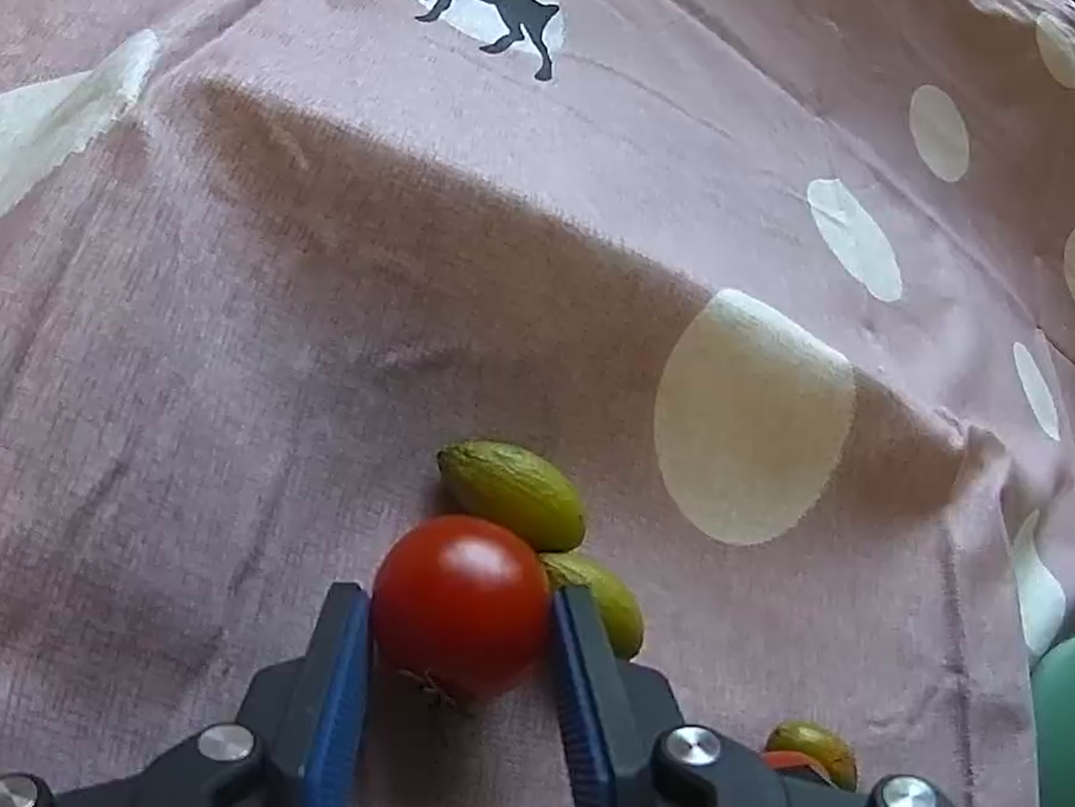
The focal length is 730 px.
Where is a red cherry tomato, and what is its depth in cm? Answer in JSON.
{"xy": [462, 594], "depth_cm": 11.4}
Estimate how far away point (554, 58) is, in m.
0.235
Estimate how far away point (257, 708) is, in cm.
8.8
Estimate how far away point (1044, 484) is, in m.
0.270
